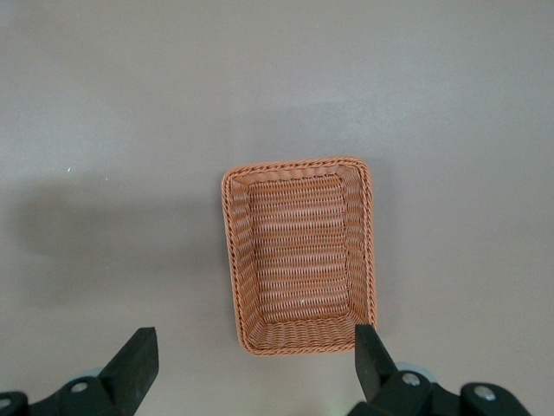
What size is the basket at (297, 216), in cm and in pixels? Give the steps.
Actual size ~ 33.5 cm
Opposite edges: (294, 161), (308, 352)
Size in pixels = sqrt((308 - 294)**2 + (352 - 161)**2) = 192 px
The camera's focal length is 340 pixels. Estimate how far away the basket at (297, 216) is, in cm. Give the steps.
Distance = focal length * actual size / size in pixels = 340 * 33.5 / 192 = 59.3 cm
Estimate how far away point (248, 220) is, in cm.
60.9
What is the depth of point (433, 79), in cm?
55.8
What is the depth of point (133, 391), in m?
0.123
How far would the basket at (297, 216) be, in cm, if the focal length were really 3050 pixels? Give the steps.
Distance = focal length * actual size / size in pixels = 3050 * 33.5 / 192 = 532.2 cm
